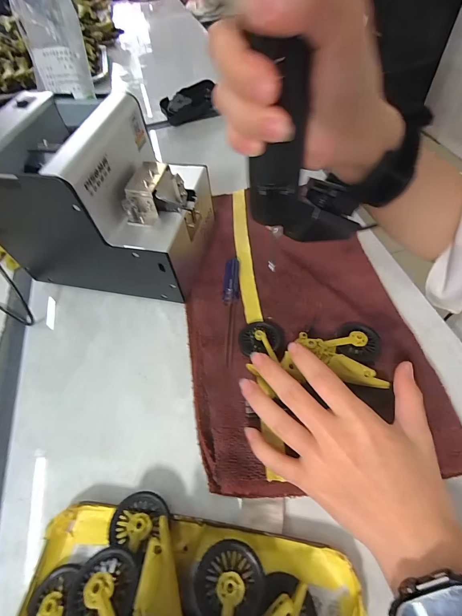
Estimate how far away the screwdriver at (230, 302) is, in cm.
29.5
